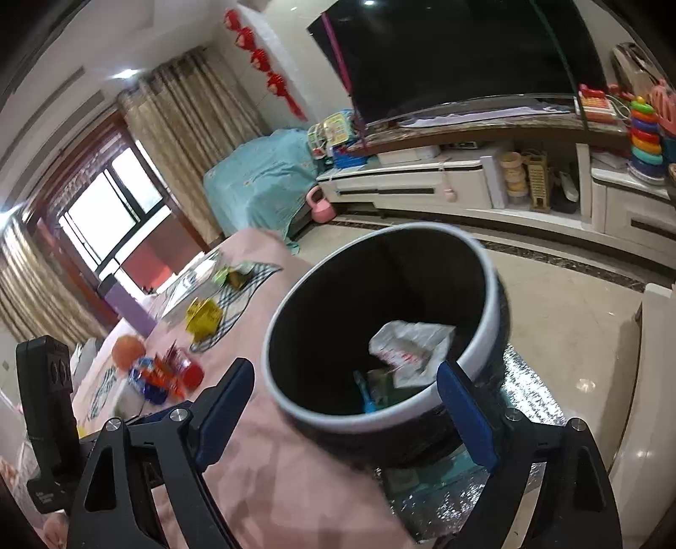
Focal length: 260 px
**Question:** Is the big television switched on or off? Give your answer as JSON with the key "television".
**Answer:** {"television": "off"}

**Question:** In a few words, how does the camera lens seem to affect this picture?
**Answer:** Wide-angle distortion, with a tilted view

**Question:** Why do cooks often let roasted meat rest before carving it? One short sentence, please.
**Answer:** Resting helps the meat keep more of its juices when it is cut.

**Question:** which is deeper the surface at (317, 439) or the TV stand at pixel (422, 185)
**Answer:** The TV stand at pixel (422, 185).

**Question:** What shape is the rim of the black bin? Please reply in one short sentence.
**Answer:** The rim of the bin is round.

**Question:** What is the distance between the camera and the surface at (378, 460)?
**Answer:** I'd estimate 153 mm.

**Question:** Of the orange ball at pixel (128, 350) and the surface at (331, 336), which one is farther from the camera?
**Answer:** the orange ball at pixel (128, 350)

**Question:** quick q: the surface at (246, 104) farther from cam than the spot at pixel (203, 315)? Return a boolean.
**Answer:** True

